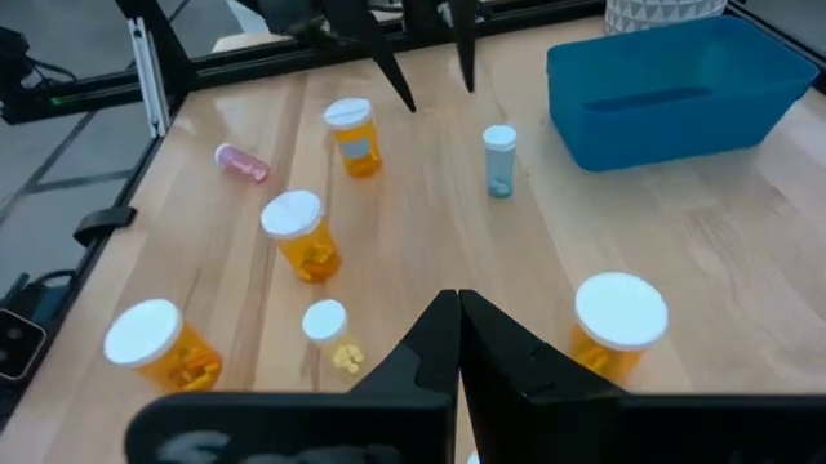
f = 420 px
**Question:** what's the in-plane offset to the blue bin at <621, 97> from the tool tip's line
**Answer:** 0.208 meters right and 0.037 meters up, roughly.

**Question:** Determine whether the slim bottle at <349, 115> is within 0.16 meters of the end-effector fingertips. Return a boolean.
**Answer:** false

**Question:** With 0.61 meters more along my pointing direction, would I still be short of the blue bin at <621, 97>? Return a boolean.
**Answer:** false

